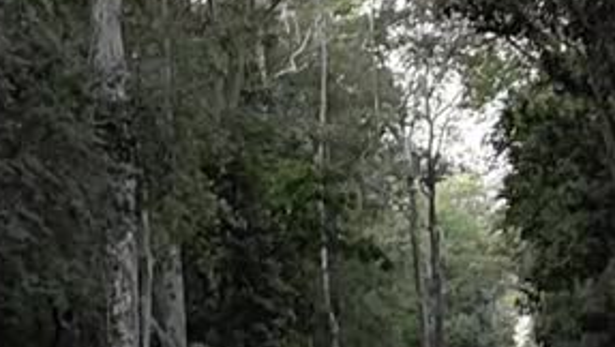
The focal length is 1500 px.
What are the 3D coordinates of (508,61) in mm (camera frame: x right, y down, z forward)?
(6309, -3523, 46863)

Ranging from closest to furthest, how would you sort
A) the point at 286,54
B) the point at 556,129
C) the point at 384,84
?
the point at 556,129, the point at 286,54, the point at 384,84

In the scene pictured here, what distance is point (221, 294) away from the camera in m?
43.2

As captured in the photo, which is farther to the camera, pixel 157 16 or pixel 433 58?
pixel 433 58

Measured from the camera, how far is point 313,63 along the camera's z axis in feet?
195

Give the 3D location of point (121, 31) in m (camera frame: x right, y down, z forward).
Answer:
(-3.44, -2.63, 27.81)

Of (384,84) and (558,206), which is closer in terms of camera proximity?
(558,206)

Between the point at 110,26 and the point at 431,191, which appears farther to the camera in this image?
the point at 431,191

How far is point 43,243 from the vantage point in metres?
22.4

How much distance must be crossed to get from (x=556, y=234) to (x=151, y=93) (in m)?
20.5

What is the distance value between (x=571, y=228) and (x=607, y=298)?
312 centimetres

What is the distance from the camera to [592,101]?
4001cm

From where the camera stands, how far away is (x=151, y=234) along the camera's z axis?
1271 inches

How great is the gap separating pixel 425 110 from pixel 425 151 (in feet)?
7.17

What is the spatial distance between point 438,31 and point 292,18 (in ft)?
27.0

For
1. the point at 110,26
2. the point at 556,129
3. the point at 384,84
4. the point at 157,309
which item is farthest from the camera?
the point at 384,84

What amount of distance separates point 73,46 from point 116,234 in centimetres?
327

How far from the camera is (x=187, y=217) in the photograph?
30.8 metres

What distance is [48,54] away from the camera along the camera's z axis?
22397 mm

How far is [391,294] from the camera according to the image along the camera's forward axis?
235 feet

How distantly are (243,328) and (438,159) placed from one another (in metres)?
30.5

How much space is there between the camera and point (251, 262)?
137ft

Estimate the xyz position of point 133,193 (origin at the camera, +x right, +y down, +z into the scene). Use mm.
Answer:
(-3101, 363, 26960)
